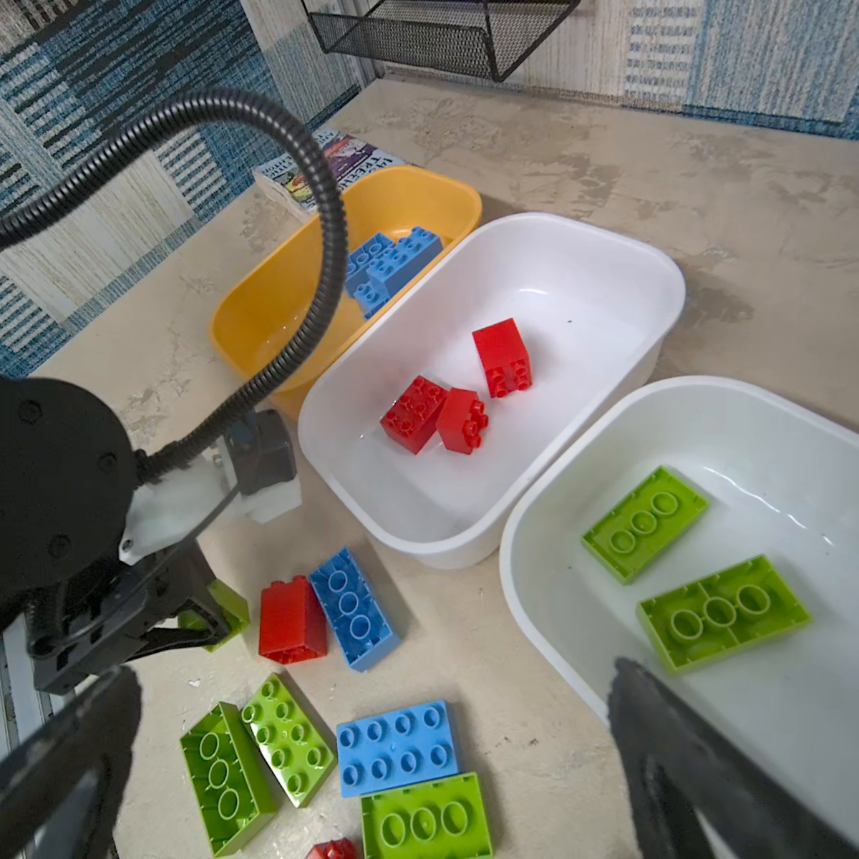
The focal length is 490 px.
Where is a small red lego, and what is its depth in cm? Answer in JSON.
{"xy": [504, 356], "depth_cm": 34.3}
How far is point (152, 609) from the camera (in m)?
0.219
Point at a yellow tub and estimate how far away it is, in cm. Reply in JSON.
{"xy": [404, 198], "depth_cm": 48.3}
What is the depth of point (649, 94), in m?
0.503
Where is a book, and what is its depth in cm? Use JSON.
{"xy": [356, 159], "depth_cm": 59.2}
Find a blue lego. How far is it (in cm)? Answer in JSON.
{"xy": [399, 749], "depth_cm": 25.3}
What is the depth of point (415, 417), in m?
0.358
